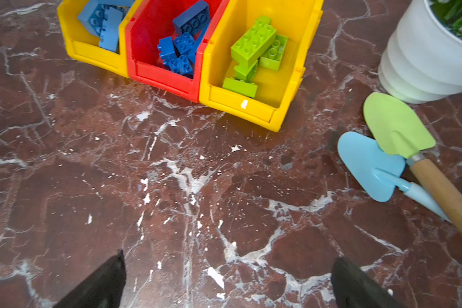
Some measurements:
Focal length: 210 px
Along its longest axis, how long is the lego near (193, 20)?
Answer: My estimate is 0.067 m.
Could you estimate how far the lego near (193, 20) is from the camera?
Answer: It's 0.346 m away.
